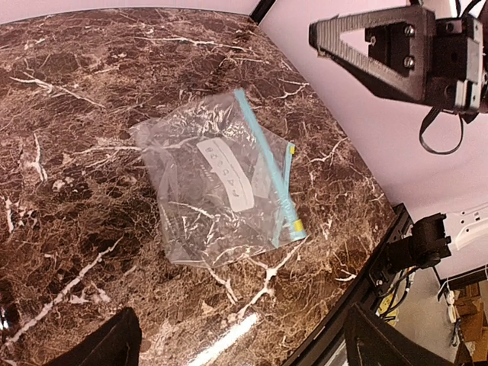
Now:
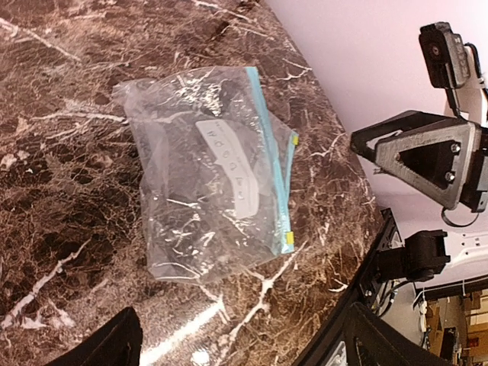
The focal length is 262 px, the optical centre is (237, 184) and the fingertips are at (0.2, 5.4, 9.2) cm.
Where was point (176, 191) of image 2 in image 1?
[187, 199]
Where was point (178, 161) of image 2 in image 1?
[188, 176]
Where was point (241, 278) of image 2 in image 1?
[246, 266]
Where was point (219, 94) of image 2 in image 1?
[214, 119]
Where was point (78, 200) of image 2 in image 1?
[112, 210]
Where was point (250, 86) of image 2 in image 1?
[239, 106]
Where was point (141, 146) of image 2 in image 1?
[157, 168]
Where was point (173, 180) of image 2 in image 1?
[184, 191]
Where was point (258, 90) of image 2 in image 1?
[247, 109]
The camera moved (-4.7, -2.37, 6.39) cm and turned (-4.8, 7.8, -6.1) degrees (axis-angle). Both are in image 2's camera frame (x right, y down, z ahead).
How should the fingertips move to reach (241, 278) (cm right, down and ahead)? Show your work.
In image 1: (246, 266)
Lens distortion: small
Corrected for the turn = (246, 266) rotated by (4.8, -7.8, 6.1) degrees = (203, 242)
Shift in x = 203 − 241 = -38 px
Pixels from centre = 203 − 237 = -34 px
Depth = (focal length × move right − pixels from centre × move ahead) / shift = (262 × (-4.7) − (-34) × 6.39) / (-38) = (-1231.4 − (-217.26)) / (-38) = -1014.14 / (-38) = 26.7 cm
Right of the camera ≈ 0.4 cm
Down from the camera ≈ 10.0 cm
Offset = (right, down, depth) − fingertips = (0.4, 10.0, 26.7) − (0.2, 5.4, 9.2) = (0.2, 4.6, 17.5) cm
Is that point where the fingertips would close? no
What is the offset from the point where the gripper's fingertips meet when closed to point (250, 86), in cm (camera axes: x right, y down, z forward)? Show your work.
In image 1: (239, 106)
Lens distortion: small
Corrected for the turn = (239, 106) rotated by (4.8, -7.8, 6.1) degrees = (213, 80)
Shift in x = 213 − 250 = -37 px
Pixels from centre = 213 − 237 = -24 px
Depth = (focal length × move right − pixels from centre × move ahead) / shift = (262 × (-4.7) − (-24) × 6.39) / (-37) = (-1231.4 − (-153.36)) / (-37) = -1078.04 / (-37) = 29.1 cm
Right of the camera ≈ 1.5 cm
Down from the camera ≈ -11.4 cm
Offset = (right, down, depth) − fingertips = (1.5, -11.4, 29.1) − (0.2, 5.4, 9.2) = (1.3, -16.8, 19.9) cm
Is that point where the fingertips would close? no
